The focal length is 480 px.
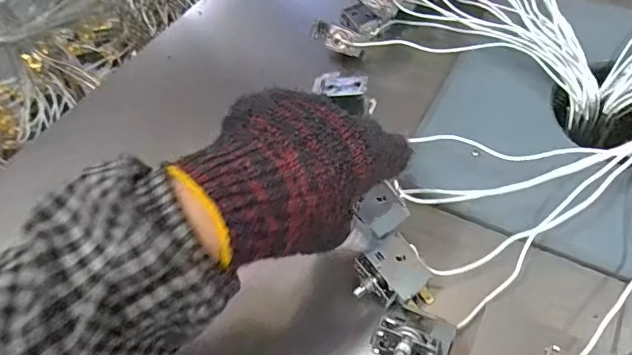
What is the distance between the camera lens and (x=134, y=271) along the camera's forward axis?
0.720ft

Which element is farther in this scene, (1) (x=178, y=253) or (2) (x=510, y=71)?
(2) (x=510, y=71)

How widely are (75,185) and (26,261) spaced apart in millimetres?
38

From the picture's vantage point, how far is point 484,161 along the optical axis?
0.41m

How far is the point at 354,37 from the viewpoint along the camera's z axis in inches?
19.09

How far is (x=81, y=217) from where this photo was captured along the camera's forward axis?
0.795 ft

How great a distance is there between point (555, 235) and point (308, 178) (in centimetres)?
22.0

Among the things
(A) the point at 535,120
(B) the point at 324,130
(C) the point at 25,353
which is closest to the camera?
(C) the point at 25,353

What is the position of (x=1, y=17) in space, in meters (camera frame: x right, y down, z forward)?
(-0.427, -0.221, 0.702)

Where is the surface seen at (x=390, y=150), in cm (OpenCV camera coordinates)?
(4.5, -1.6, 28.5)

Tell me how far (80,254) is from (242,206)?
0.07 metres

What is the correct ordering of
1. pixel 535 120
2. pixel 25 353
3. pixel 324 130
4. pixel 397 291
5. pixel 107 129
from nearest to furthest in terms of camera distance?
pixel 25 353 < pixel 324 130 < pixel 397 291 < pixel 535 120 < pixel 107 129

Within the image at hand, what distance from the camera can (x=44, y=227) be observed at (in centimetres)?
24.0

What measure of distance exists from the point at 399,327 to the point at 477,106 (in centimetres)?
23.1

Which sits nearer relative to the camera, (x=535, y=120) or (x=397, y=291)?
(x=397, y=291)

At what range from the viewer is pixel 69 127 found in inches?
20.27

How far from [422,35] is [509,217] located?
0.27 meters

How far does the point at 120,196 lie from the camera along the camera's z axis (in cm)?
22.4

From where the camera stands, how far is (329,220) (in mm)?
271

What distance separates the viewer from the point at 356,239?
32.1 cm

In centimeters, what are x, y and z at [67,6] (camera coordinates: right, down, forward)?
(-35.8, -25.0, 73.4)

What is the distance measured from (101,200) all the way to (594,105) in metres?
0.39

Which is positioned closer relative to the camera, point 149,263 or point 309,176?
point 149,263
